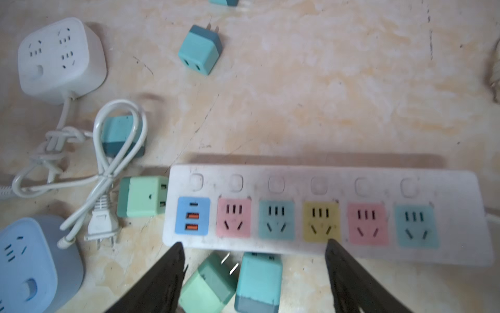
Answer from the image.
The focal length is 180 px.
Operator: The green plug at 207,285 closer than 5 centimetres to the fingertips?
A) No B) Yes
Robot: A
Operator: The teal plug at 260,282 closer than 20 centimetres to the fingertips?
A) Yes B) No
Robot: A
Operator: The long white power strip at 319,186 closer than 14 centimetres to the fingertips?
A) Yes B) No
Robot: A
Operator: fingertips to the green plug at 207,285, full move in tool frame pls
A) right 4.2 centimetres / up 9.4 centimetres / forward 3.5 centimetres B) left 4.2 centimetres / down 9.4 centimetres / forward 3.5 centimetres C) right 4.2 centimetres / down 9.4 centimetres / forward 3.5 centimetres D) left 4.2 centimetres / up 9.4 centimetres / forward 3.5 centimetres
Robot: B
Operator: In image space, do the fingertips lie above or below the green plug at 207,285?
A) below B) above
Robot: B
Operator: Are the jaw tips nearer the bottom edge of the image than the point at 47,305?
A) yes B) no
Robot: B
